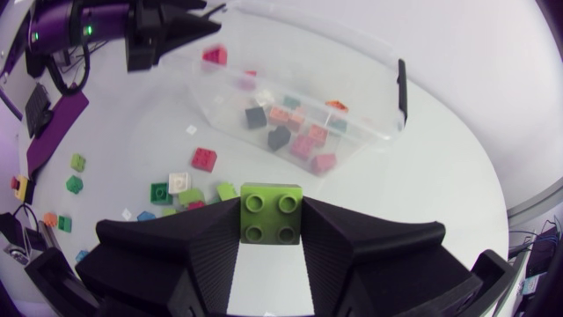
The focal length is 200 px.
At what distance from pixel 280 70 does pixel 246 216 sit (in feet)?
1.035

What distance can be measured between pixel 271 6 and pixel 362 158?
0.998 feet

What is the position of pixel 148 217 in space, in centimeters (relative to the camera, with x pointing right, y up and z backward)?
(-18.4, -10.2, -24.0)

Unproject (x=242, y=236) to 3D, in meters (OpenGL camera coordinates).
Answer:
(-0.016, -0.044, -0.094)

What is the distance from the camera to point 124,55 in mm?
474

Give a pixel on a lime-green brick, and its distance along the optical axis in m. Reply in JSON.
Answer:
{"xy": [271, 214], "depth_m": 0.093}

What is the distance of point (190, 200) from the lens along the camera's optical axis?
25.7 centimetres

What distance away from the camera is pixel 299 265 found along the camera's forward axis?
0.251m

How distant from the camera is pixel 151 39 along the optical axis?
11.3 cm

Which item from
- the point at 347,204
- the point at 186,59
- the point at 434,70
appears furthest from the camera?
the point at 434,70

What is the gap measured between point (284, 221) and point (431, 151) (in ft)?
1.462

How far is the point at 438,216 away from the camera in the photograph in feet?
0.937

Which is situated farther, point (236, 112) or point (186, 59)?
point (236, 112)

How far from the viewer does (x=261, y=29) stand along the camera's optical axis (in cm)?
29.9

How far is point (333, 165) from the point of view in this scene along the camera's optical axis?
0.852 ft

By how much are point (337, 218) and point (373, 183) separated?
30.0 cm

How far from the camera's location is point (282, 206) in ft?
0.306

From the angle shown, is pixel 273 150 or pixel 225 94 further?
pixel 273 150
